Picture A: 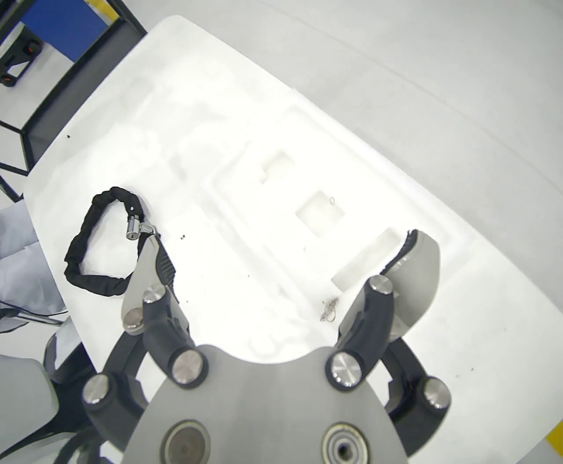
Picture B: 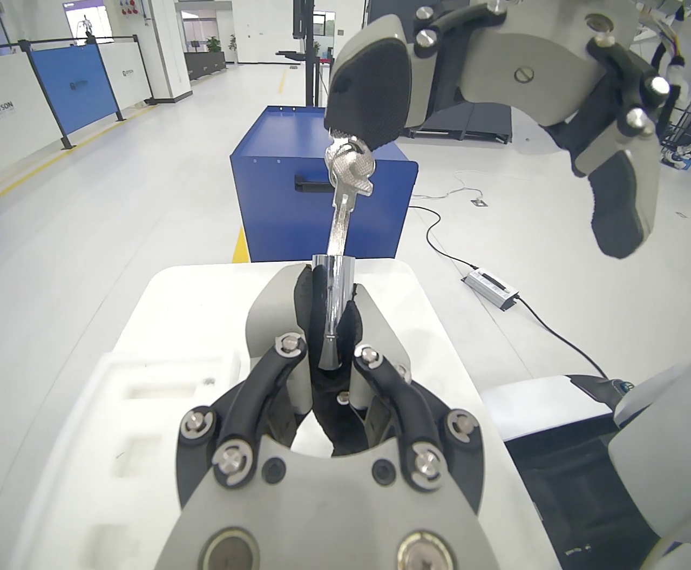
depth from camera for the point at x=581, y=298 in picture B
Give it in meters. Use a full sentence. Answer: The depth at the point at x=581, y=298 in picture B is 1.497 meters.
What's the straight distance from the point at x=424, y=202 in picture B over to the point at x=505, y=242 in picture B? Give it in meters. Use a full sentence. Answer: Measured point to point, the point at x=424, y=202 in picture B and the point at x=505, y=242 in picture B are 0.768 meters apart.
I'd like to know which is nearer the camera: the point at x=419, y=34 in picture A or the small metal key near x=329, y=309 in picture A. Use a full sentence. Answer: Of the two, the point at x=419, y=34 in picture A and the small metal key near x=329, y=309 in picture A, the one nearest the camera is the small metal key near x=329, y=309 in picture A.
